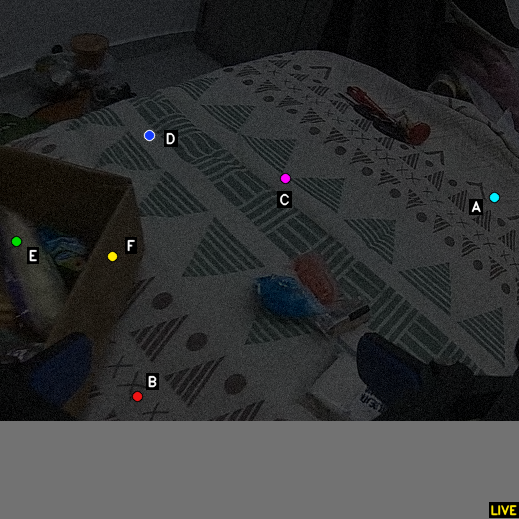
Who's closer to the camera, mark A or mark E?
mark E
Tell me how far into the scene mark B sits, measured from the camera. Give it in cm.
27.1
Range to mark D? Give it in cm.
48.9
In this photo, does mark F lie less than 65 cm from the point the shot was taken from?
Yes
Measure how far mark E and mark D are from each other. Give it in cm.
24.1
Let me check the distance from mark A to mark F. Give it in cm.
57.6
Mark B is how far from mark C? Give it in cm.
29.9
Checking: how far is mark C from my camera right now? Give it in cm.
48.5
